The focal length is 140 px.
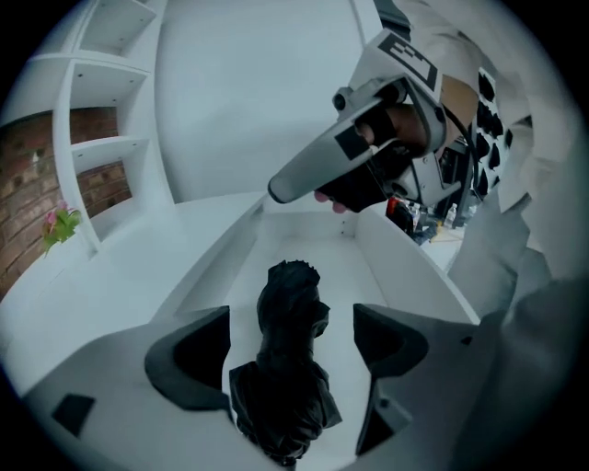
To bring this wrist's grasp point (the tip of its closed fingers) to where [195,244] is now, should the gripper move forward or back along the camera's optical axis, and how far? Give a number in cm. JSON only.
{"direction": "forward", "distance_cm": 4.2}

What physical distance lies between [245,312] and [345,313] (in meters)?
0.165

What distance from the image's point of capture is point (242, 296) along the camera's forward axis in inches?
9.44

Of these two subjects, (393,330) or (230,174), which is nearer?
(393,330)

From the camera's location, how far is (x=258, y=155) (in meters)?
0.484

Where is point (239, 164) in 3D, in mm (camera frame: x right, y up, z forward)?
(-217, 294, 503)

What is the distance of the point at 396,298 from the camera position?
173mm

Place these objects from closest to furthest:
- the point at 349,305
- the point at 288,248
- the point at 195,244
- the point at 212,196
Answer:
the point at 195,244
the point at 349,305
the point at 288,248
the point at 212,196

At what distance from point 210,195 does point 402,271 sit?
2.363ft

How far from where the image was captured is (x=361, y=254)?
30.8 centimetres

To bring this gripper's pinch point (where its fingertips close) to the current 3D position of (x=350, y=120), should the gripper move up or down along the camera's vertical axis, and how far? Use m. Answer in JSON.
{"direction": "up", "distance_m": 0.143}

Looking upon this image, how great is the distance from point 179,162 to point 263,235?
0.569 meters

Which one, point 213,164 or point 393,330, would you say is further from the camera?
point 213,164

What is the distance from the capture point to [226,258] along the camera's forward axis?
0.244m

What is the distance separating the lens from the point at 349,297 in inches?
8.57

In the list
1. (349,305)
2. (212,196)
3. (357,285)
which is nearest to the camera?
(349,305)

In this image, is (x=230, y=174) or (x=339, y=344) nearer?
(x=339, y=344)

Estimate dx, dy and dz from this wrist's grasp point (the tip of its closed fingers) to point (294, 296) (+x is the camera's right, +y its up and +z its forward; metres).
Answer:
(-0.007, -0.014, 0.039)

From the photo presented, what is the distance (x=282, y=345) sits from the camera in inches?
4.44

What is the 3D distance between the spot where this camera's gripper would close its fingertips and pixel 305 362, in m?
0.062

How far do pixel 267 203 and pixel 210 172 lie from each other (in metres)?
0.372

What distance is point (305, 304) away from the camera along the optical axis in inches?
5.75

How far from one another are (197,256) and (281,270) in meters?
0.109

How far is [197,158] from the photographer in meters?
0.488

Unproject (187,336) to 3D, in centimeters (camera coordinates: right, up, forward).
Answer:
(-3.3, -3.1, 3.1)

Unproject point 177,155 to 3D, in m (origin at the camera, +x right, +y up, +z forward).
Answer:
(-0.538, 0.379, 0.474)

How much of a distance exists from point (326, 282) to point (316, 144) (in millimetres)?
228
